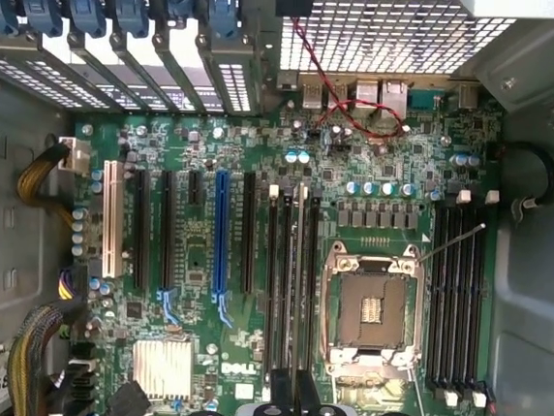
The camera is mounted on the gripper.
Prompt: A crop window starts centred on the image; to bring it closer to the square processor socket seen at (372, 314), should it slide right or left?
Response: right

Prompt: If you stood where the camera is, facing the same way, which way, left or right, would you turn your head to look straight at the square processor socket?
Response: right

